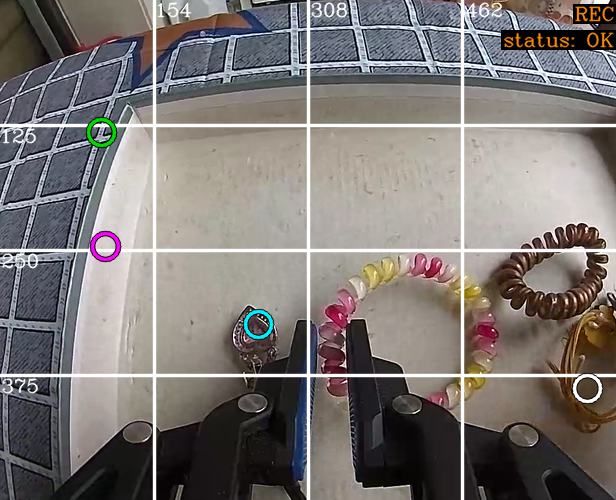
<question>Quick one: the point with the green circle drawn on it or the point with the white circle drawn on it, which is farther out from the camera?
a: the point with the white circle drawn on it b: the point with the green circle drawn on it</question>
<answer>b</answer>
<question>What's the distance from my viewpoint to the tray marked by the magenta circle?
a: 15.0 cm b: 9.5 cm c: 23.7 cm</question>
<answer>a</answer>
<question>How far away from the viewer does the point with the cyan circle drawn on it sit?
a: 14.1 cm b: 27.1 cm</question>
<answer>a</answer>
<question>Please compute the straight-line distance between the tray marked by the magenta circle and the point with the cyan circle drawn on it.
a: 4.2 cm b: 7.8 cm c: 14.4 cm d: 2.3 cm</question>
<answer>b</answer>
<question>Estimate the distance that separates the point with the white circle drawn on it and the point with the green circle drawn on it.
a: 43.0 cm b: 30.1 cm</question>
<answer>b</answer>
